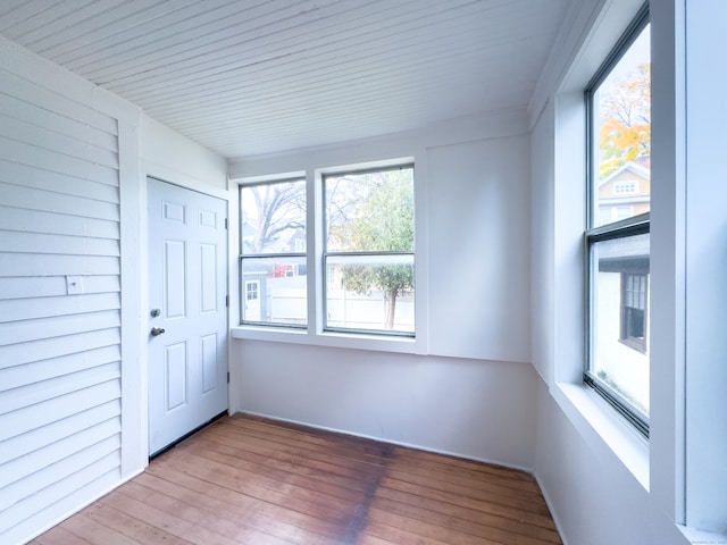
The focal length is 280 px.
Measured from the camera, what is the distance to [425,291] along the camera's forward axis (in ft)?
7.16

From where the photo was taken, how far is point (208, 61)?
1547 mm

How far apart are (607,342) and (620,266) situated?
366 millimetres

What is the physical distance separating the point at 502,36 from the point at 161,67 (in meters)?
1.83

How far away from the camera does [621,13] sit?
991mm

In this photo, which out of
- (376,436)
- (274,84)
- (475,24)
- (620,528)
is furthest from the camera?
(376,436)

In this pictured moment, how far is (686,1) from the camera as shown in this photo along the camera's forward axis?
0.67 m

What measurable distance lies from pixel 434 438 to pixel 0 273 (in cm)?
278

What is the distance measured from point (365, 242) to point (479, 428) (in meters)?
1.70

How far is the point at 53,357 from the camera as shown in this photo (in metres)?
1.56

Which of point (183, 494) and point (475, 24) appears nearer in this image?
point (475, 24)

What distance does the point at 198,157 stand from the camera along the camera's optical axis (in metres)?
2.50

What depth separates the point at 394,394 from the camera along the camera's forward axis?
2.30 m

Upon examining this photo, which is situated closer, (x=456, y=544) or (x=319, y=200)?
(x=456, y=544)

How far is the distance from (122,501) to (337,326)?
1.76m

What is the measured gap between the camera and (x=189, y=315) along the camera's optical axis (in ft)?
7.90

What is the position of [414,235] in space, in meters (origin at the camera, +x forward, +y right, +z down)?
(2.27, 0.41, -0.30)

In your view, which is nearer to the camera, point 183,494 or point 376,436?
point 183,494

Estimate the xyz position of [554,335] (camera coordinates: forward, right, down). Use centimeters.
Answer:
(148, 101, 33)

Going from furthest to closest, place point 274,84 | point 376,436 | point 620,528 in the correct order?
1. point 376,436
2. point 274,84
3. point 620,528

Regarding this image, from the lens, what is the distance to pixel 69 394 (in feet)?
5.33

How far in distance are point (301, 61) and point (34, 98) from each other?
144cm

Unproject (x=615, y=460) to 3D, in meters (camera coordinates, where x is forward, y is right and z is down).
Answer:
(0.96, 0.86, 0.64)
